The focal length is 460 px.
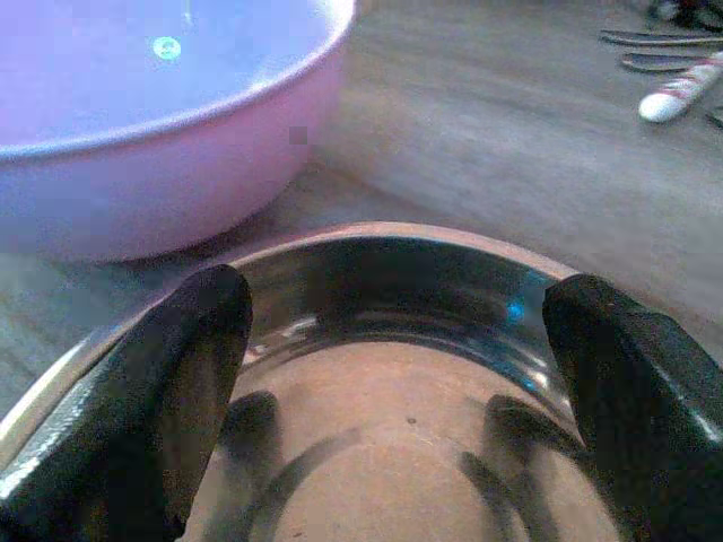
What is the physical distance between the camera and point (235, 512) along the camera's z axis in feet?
0.309

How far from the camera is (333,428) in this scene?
0.352 feet

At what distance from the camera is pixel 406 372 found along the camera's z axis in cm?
11.7

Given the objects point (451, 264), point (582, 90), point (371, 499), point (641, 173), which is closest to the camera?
point (371, 499)

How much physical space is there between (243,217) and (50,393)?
2.72 inches

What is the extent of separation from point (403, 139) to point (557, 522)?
0.142 m

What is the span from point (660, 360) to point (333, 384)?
7.3cm

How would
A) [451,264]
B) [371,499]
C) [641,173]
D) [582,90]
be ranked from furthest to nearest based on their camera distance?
1. [582,90]
2. [641,173]
3. [451,264]
4. [371,499]

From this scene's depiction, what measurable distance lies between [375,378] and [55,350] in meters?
0.082

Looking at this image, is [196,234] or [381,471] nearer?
[381,471]

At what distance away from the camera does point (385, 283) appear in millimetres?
123

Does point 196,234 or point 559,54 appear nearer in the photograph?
point 196,234

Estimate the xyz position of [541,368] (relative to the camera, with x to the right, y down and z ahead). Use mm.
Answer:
(44, 26, 111)

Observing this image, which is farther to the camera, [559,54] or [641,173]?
[559,54]

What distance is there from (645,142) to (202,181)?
171mm

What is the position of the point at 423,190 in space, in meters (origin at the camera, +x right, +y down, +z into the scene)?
(0.022, -0.027, 0.165)

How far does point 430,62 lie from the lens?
234mm

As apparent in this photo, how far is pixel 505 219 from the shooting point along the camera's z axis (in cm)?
15.4

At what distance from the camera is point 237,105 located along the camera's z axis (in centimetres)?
10.4

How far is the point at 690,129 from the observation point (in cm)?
18.9

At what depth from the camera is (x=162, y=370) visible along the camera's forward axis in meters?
0.061

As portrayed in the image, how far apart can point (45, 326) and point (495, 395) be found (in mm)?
118

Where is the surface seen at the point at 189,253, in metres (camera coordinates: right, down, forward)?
(-0.053, -0.003, 0.140)
